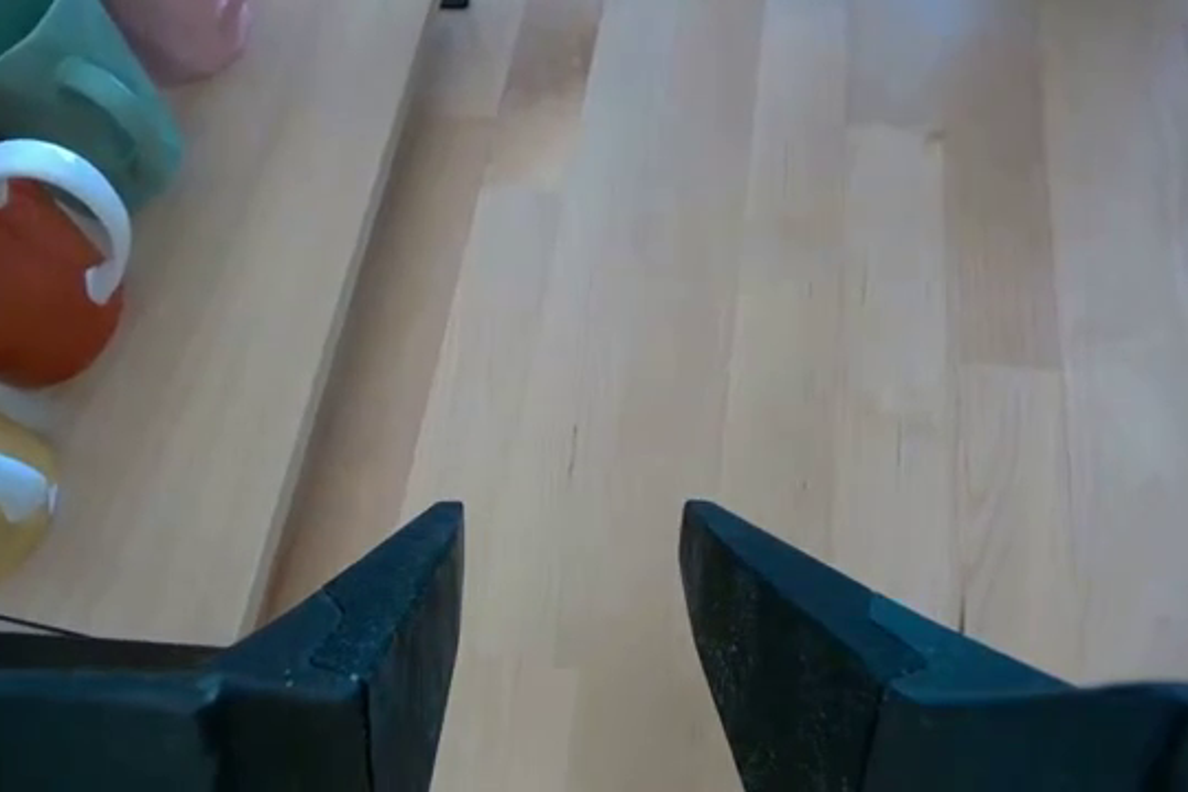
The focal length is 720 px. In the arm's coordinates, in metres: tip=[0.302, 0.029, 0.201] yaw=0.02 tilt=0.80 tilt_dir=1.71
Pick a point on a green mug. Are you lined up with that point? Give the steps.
Green mug: pixel (29, 58)
Where the gripper would land if lowered straight down: (593, 659)
Error right in the image ~ -0.202 m
Error up in the image ~ 0.208 m
Image right, in the arm's axes = (cos(yaw), sin(yaw)) = (cos(0.02), sin(0.02)) = (1.000, 0.020)
Image up, in the arm's axes = (-sin(yaw), cos(yaw)) = (-0.020, 1.000)
Move = error right * image right + error up * image up = -0.202 * (1.000, 0.020) + 0.208 * (-0.020, 1.000) = (-0.206, 0.204) m
New position = tip + move = (0.302, 0.029) + (-0.206, 0.204) = (0.096, 0.233) m
Length of the move = sqrt((-0.206)**2 + 0.204**2) = 0.290 m
Lined up (within 0.02 m)? 0.290 >= 0.02, so no
